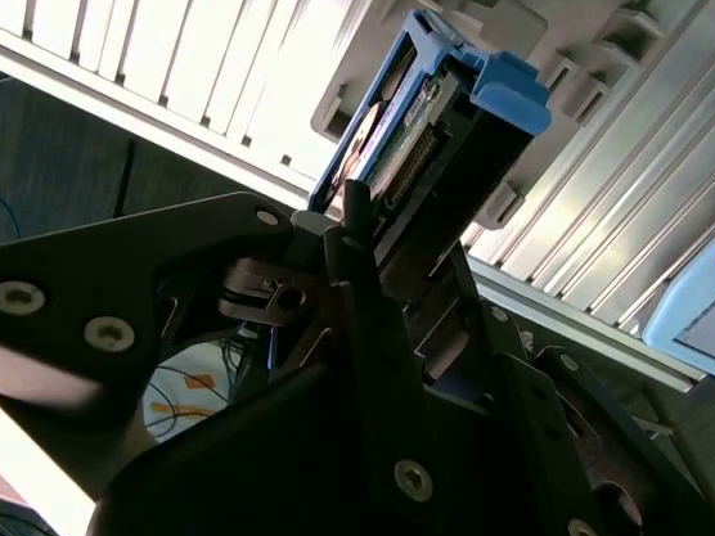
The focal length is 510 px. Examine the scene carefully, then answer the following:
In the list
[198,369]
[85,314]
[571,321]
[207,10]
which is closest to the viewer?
[85,314]

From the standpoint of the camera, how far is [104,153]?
1.337 m

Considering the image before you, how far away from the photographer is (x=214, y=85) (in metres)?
0.445

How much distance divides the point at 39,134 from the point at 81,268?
1.511 metres

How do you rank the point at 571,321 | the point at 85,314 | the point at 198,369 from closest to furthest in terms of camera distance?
1. the point at 85,314
2. the point at 571,321
3. the point at 198,369

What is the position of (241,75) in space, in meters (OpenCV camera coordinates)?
(-0.100, -0.166, 0.439)

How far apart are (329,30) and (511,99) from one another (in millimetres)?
347

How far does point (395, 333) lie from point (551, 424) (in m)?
0.032

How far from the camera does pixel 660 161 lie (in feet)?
1.514

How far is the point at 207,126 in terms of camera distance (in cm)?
46.5

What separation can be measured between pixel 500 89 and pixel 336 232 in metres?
0.049

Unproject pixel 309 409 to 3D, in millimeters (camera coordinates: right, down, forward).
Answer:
(-7, 22, 78)

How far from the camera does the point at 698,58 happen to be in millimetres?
415

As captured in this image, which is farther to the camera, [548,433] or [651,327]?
[651,327]

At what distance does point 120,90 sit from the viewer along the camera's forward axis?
0.448 m

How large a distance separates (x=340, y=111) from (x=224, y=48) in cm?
11.0

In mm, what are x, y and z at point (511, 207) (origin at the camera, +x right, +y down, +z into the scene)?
(139, -55, 459)

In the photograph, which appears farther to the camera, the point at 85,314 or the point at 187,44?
the point at 187,44

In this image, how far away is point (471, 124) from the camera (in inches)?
4.70

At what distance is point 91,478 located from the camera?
0.064 m

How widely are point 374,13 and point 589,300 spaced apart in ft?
1.181

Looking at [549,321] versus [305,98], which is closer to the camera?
[305,98]

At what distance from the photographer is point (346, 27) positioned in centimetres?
41.7
